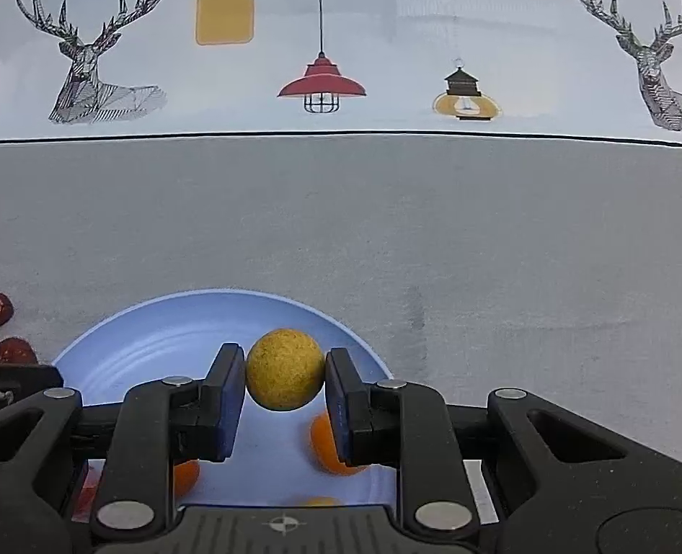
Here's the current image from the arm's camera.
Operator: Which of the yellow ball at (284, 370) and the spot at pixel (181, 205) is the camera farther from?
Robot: The spot at pixel (181, 205), by depth.
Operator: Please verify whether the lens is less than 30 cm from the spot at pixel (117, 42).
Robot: no
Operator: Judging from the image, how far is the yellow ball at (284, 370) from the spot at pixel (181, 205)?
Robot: The distance is about 28.7 cm.
